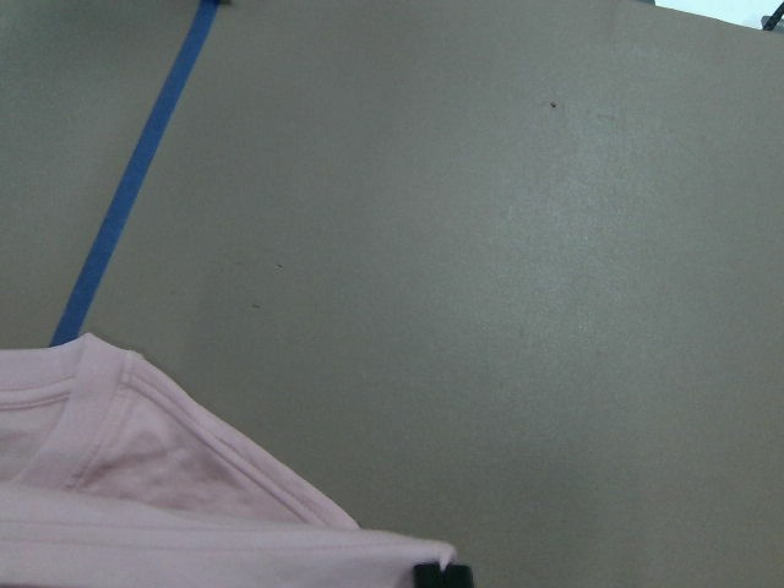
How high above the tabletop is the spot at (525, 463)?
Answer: Approximately 0.0 cm
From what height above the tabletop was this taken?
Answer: Approximately 24.1 cm
